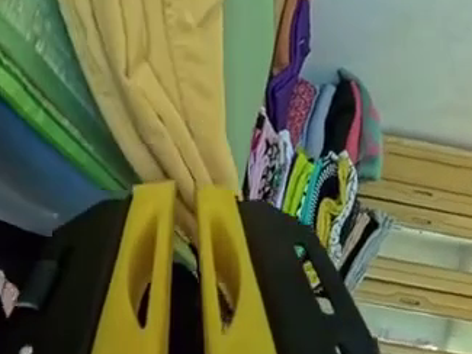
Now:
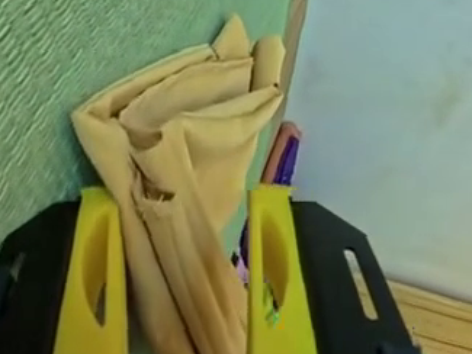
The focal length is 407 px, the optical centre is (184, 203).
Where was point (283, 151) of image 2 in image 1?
[294, 13]
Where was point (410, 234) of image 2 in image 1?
[440, 87]
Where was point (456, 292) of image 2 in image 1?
out of view
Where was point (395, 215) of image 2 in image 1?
[422, 68]
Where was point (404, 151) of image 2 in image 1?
out of view
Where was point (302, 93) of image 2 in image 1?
out of view
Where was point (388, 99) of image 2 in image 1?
out of view
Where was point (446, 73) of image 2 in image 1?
out of view
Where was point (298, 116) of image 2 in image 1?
out of view
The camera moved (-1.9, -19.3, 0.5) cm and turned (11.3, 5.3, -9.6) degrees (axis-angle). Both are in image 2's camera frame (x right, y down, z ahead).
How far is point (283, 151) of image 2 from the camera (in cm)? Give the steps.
In image 1: (294, 13)
Lens distortion: too large to triangulate
Depth ≈ 185.5 cm
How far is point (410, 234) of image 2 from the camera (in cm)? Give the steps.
In image 1: (440, 87)
Lens distortion: too large to triangulate
Depth ≈ 222.9 cm
